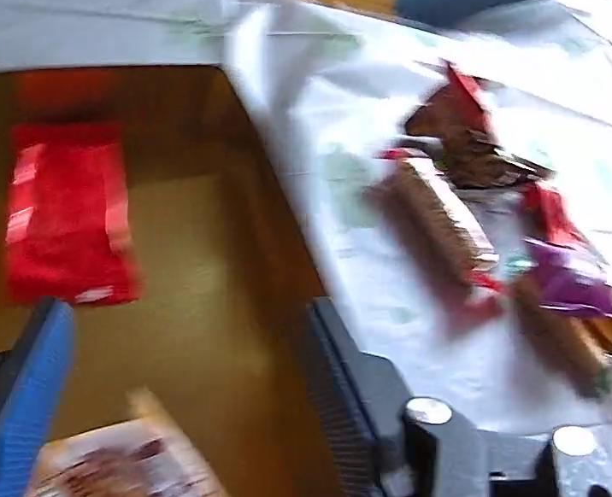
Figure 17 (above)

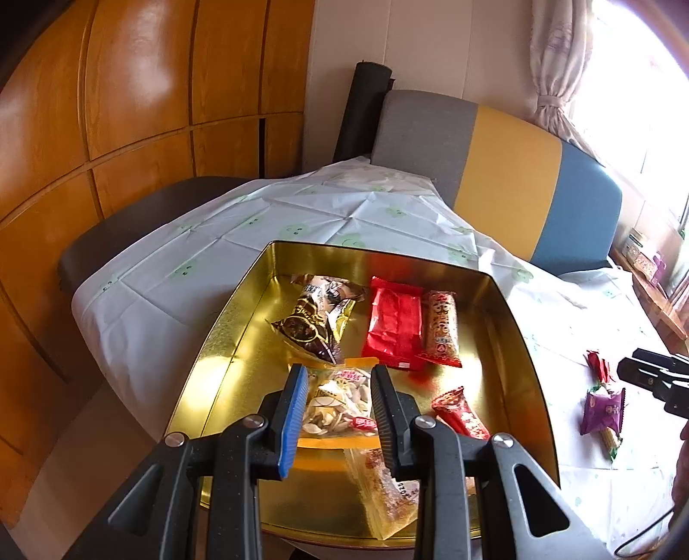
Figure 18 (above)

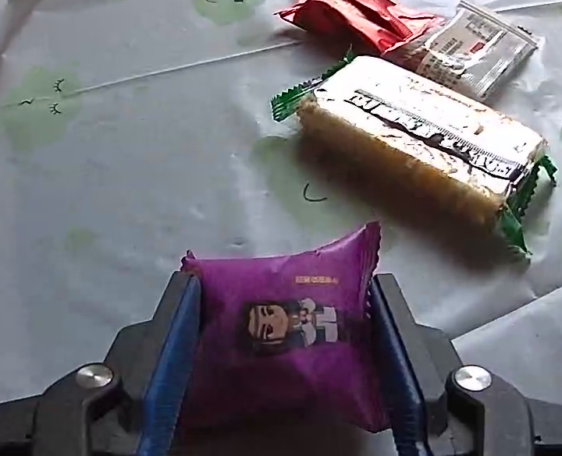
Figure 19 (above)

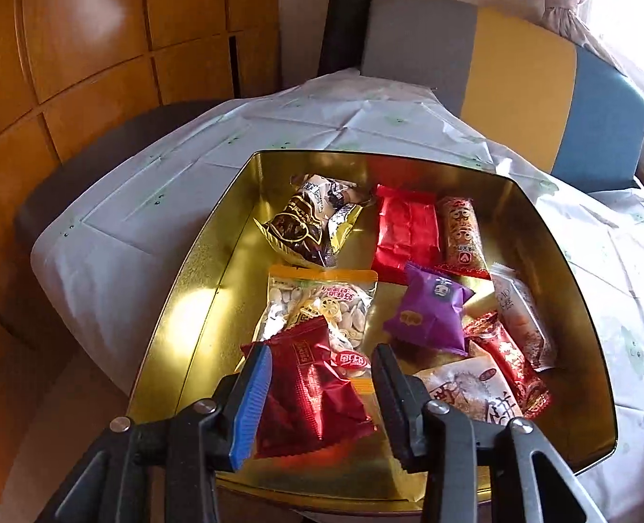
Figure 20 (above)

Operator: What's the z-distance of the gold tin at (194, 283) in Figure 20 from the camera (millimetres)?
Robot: Estimated at 183 mm.
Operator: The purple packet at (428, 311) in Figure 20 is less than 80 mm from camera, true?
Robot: No.
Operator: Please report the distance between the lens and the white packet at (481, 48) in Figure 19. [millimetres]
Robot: I'd say 208 mm.
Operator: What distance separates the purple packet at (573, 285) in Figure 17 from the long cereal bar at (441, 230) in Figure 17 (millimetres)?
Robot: Somewhere around 88 mm.
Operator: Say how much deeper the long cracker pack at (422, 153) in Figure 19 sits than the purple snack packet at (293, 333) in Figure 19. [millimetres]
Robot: Approximately 50 mm.
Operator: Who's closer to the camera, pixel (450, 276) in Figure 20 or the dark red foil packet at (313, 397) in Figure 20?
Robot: The dark red foil packet at (313, 397) in Figure 20, I think.
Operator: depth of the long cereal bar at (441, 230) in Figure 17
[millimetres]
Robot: 308 mm or so.
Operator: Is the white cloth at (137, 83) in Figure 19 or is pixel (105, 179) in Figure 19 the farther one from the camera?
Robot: The white cloth at (137, 83) in Figure 19 is further.
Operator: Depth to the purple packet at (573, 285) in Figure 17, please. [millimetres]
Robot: I'd estimate 274 mm.
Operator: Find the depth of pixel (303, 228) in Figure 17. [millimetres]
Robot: That's 227 mm.
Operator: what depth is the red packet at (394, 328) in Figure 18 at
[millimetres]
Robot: Close to 256 mm.
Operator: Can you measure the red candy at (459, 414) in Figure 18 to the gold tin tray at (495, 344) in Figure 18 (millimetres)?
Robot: Approximately 118 mm.
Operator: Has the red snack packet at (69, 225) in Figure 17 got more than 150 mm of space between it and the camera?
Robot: Yes.
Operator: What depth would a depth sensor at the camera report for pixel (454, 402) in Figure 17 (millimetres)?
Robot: Maybe 256 mm.
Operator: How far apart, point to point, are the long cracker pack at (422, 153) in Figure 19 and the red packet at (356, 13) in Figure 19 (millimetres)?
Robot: My estimate is 105 mm.
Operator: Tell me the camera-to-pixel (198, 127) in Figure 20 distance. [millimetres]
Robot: That's 466 mm.
